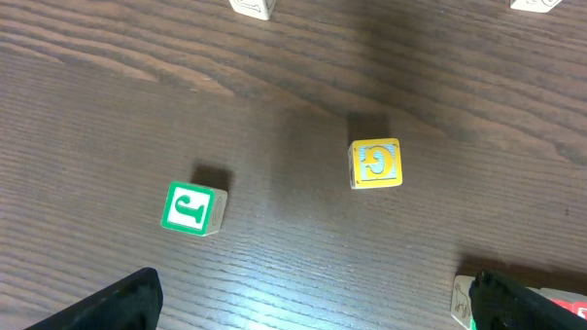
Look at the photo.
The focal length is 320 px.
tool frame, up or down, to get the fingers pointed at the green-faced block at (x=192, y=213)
Down.
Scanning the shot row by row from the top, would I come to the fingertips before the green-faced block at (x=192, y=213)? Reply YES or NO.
NO.
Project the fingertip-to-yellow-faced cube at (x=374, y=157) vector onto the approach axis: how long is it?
Approx. 116 millimeters.
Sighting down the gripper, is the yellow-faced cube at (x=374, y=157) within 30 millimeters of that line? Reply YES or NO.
NO.
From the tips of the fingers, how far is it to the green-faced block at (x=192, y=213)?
Approx. 131 millimeters.
